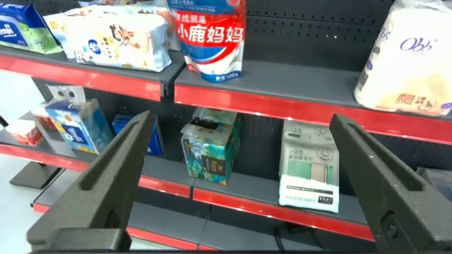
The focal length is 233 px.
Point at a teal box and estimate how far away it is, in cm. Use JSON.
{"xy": [208, 144], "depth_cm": 63.4}
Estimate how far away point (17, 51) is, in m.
0.57
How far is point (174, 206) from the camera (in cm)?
103.0
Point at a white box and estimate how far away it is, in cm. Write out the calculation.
Position in the image: (309, 173)
Edge pixels: (280, 165), (338, 167)
Size in pixels = sqrt((338 - 280)**2 + (167 - 165)**2) = 58 px
Physical size ~ 17.6 cm
Distance from the camera = focal length * physical size / size in pixels = 233 * 17.6 / 58 = 70.7 cm
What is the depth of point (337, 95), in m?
0.46
